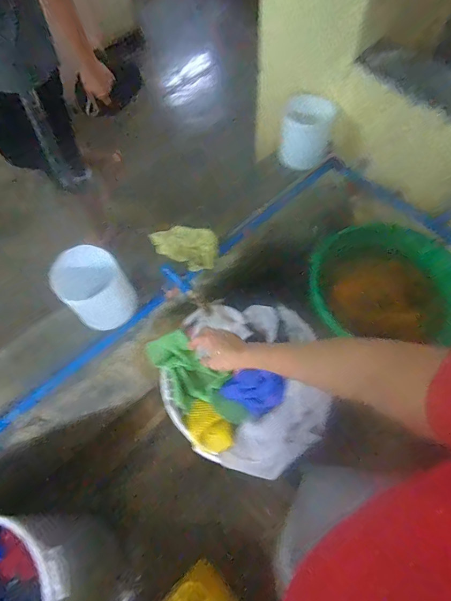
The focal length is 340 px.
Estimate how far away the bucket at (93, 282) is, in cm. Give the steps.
Opposite edges: (62, 252), (129, 320)
Actual size ≈ 23.2 cm
Size in the image = sqrt((129 - 62)^2 + (320 - 252)^2) = 95 px
Distance from the camera = focal length * actual size / size in the image = 340 * 23.2 / 95 = 83.0 cm
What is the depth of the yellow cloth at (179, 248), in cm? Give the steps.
Opposite edges: (148, 238), (219, 246)
Actual size ≈ 20.7 cm
Size in the image = sqrt((219 - 148)^2 + (246 - 238)^2) = 71 px
Distance from the camera = focal length * actual size / size in the image = 340 * 20.7 / 71 = 99.1 cm
